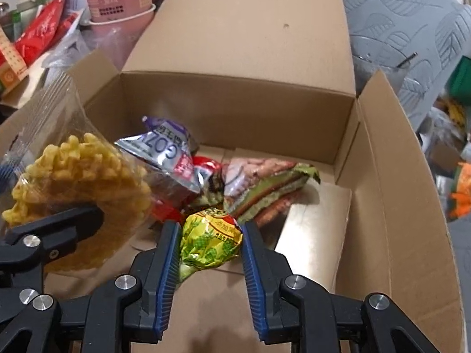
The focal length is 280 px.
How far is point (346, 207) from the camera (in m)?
0.187
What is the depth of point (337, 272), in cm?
17.3
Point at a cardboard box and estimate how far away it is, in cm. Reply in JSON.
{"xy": [242, 56], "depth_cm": 25.2}
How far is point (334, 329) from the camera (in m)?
0.054
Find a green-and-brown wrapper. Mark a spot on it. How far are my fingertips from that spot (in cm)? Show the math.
Where the fingertips would meet: pixel (213, 230), depth ≈ 12.9 cm
Green-and-brown wrapper: pixel (212, 234), depth ≈ 10.6 cm
Forward = object depth - fingertip depth = 10.6 - 12.9 = -2.3 cm
Right of the fingertips ≈ -0.1 cm
Down from the fingertips ≈ -0.5 cm
Total distance = √(forward² + right² + down²) = √((-2.3)² + (-0.1)² + (-0.5)²) = 2.4 cm
